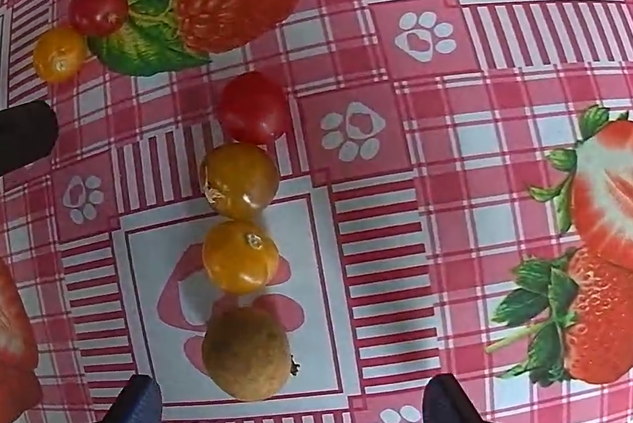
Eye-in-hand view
From the brown round fruit seen at (248, 353) to the red tomato seen at (253, 106) it is 3 in.
The z-distance from the camera to the brown round fruit is 5 in.
